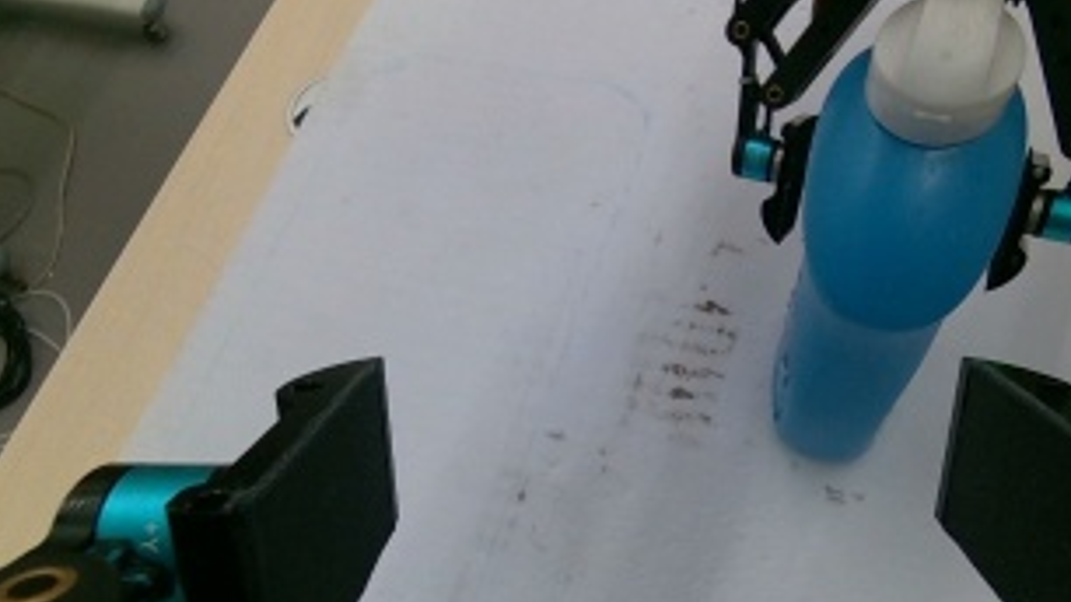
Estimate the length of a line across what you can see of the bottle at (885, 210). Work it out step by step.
Real span ~ 4.9 cm
Opposite edges: (806, 197), (1003, 230)
Span in the image = sqrt((1003 - 806)**2 + (230 - 197)**2) = 200 px
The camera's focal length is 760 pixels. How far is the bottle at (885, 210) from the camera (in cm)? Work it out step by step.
Distance from the camera = focal length * real span / span in the image = 760 * 4.9 / 200 = 18.6 cm
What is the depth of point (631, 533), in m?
0.33
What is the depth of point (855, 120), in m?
0.18
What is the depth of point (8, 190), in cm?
140.1
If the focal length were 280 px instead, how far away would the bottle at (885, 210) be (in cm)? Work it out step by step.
Distance from the camera = focal length * real span / span in the image = 280 * 4.9 / 200 = 6.9 cm
